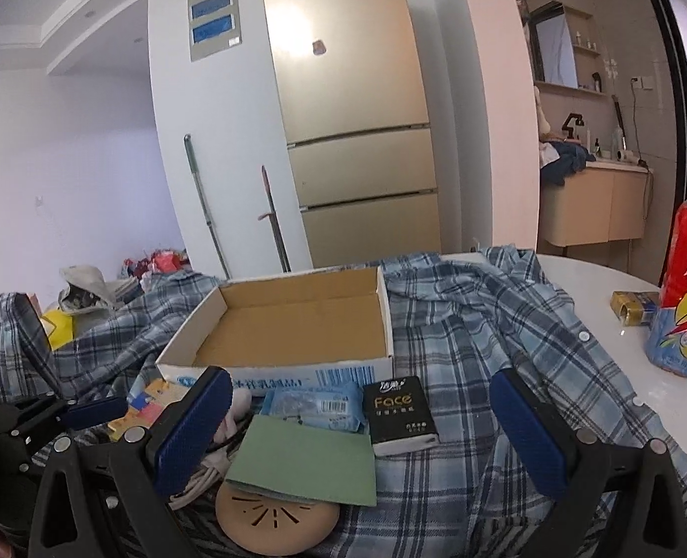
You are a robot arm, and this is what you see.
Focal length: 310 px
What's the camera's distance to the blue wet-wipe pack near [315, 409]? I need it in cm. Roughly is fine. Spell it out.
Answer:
Twenty-two centimetres.
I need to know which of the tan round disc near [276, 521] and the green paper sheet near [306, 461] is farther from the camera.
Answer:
The green paper sheet.
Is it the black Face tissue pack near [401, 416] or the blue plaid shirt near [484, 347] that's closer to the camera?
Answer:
The black Face tissue pack.
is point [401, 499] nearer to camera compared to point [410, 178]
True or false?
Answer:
True.
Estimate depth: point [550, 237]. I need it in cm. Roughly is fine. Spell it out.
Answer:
One hundred twenty centimetres.
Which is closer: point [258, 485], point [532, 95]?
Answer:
Point [258, 485].
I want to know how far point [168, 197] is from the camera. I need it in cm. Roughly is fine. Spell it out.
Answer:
Three hundred eleven centimetres.
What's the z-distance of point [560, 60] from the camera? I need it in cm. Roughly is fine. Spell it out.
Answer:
One hundred fourteen centimetres.
